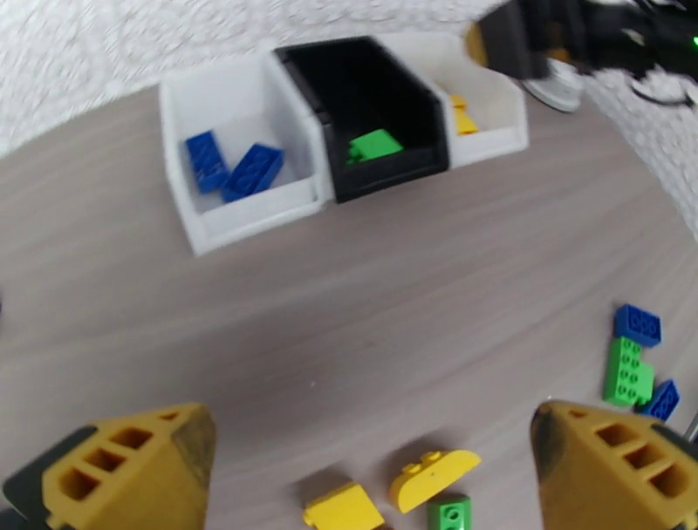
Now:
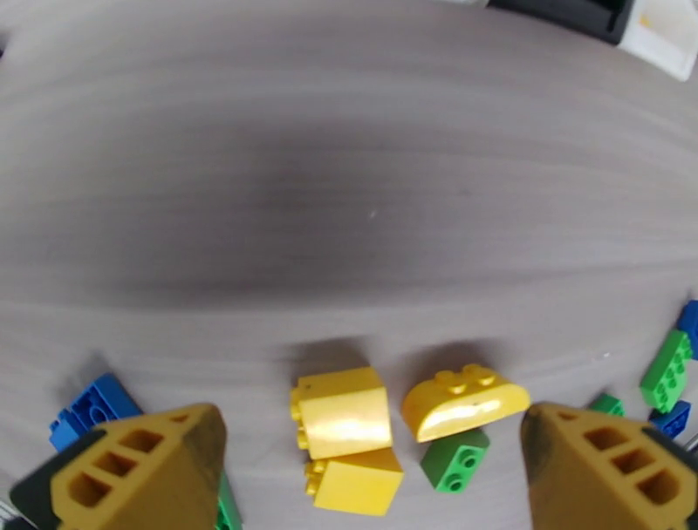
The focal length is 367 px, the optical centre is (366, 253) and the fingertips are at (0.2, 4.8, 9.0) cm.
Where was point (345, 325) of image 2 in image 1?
[324, 458]
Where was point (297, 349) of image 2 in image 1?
[297, 484]
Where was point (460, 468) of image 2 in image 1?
[449, 521]
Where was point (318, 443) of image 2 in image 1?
out of view
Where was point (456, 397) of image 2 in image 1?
[415, 474]
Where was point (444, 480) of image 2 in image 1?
out of view
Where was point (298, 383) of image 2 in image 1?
[306, 506]
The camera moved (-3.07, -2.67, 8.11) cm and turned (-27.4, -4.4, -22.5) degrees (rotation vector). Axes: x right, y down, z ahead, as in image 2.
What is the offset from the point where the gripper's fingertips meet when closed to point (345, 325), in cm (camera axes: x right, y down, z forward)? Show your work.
Match in image 1: (324, 458)
Lens distortion: too large to triangulate
Estimated depth ≈ 17.9 cm
Right of the camera = (x - centre x) · depth / focal length = (345 - 366) · 17.9 / 367 = -1.0 cm
Down from the camera = (y - centre y) · depth / focal length = (325 - 253) · 17.9 / 367 = 3.5 cm
From the fingertips = (right, down, depth) - fingertips = (-1.0, 3.5, 17.9) - (0.2, 4.8, 9.0) = (-1.2, -1.3, 8.9) cm
Between the fingers? no
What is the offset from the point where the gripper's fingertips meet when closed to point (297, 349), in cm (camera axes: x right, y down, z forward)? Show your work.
Match in image 1: (297, 484)
Lens distortion: too large to triangulate
Estimated depth ≈ 17.5 cm
Right of the camera ≈ -3.5 cm
Down from the camera ≈ 4.8 cm
From the fingertips = (right, down, depth) - fingertips = (-3.5, 4.8, 17.5) - (0.2, 4.8, 9.0) = (-3.7, 0.0, 8.5) cm
Between the fingers? no
